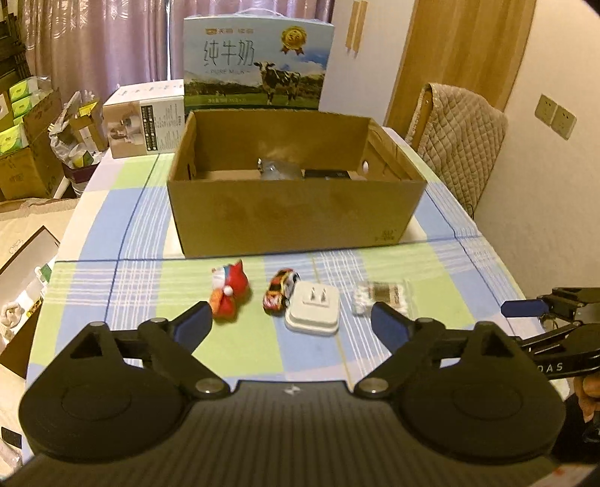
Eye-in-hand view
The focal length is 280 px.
Measured in real life, the narrower of the brown cardboard box at (x=225, y=212) and the red figurine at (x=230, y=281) is the red figurine.
Seen from the camera, the offset of the quilted cover at (x=463, y=136) from the red figurine at (x=230, y=281) is 642mm to the right, 388mm up and 449mm forward.
the depth move for the brown cardboard box at (x=225, y=212) to reach the quilted cover at (x=463, y=136), relative to the camera, is farther
